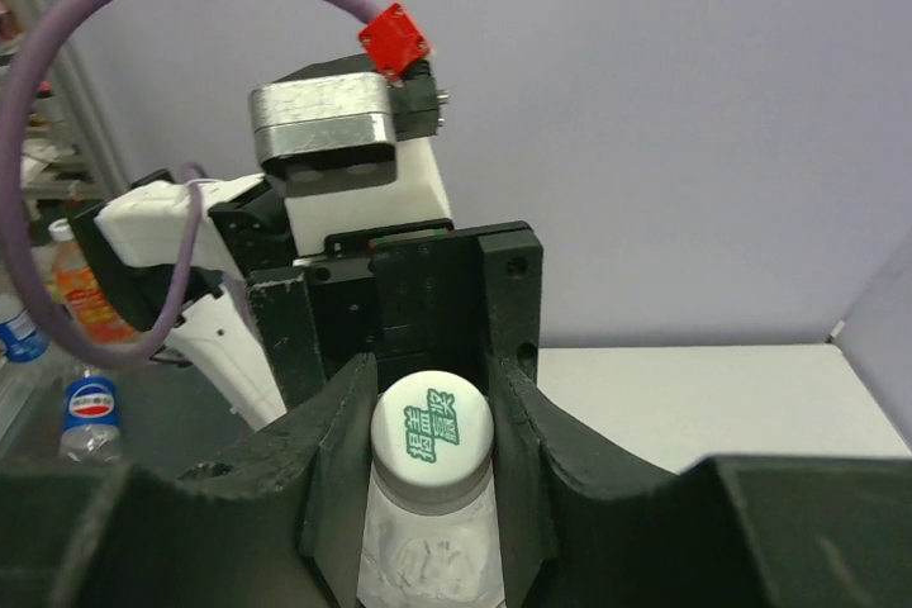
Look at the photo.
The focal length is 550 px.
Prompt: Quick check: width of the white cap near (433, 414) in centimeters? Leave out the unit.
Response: 2.6

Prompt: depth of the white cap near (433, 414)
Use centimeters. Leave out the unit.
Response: 12.4

